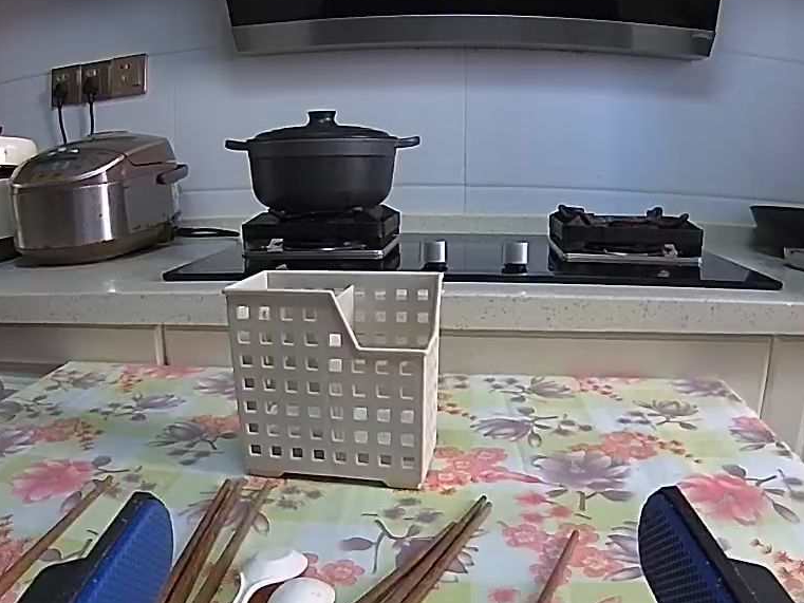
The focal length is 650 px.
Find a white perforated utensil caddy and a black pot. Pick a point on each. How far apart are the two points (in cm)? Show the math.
White perforated utensil caddy: pixel (335, 356), depth ≈ 45.6 cm
Black pot: pixel (323, 165), depth ≈ 91.3 cm
Difference across the image ≈ 26.2 cm
Depth difference = 91.3 − 45.6 = 45.7 cm
Total distance = √(difference across the image² + depth difference²) = √(26.2² + 45.7²) = 52.7 cm
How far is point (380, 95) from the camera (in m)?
1.236
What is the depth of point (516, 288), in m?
0.738
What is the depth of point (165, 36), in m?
1.242
